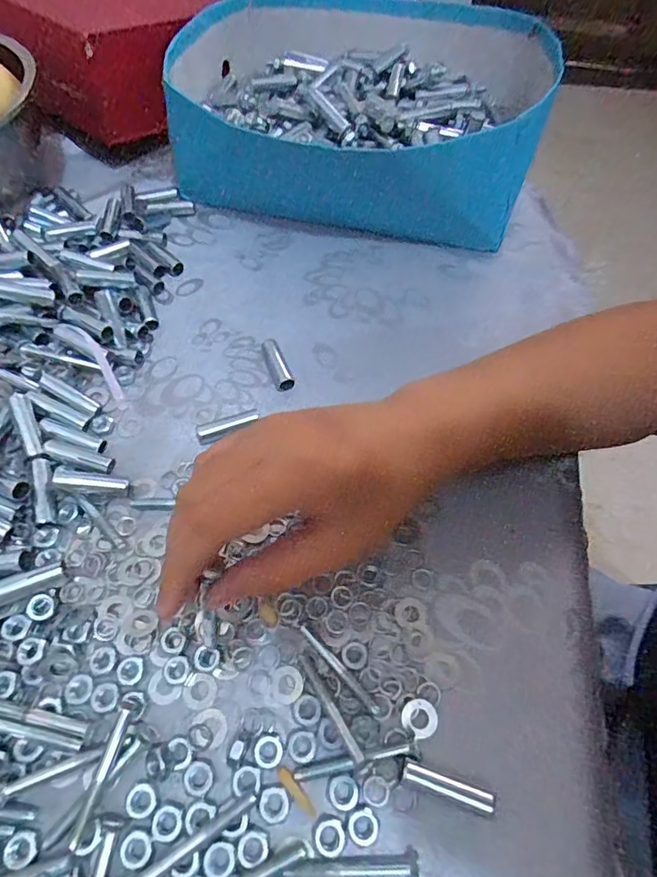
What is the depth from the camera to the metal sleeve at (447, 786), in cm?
22.0
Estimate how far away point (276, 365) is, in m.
0.342
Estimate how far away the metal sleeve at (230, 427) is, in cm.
32.2
